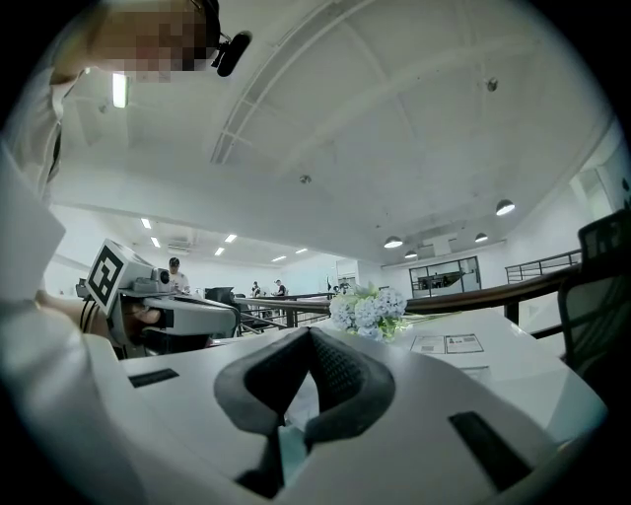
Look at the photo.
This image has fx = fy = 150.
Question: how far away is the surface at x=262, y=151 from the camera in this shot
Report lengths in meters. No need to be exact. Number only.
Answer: 2.30

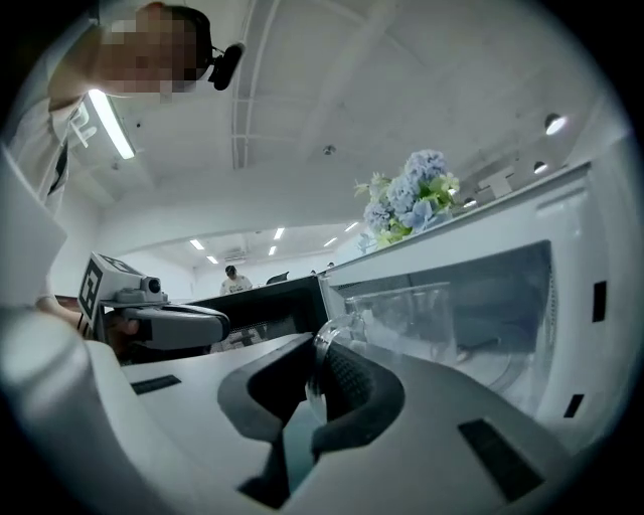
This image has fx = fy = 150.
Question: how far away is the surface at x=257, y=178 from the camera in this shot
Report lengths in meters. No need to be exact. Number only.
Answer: 2.54

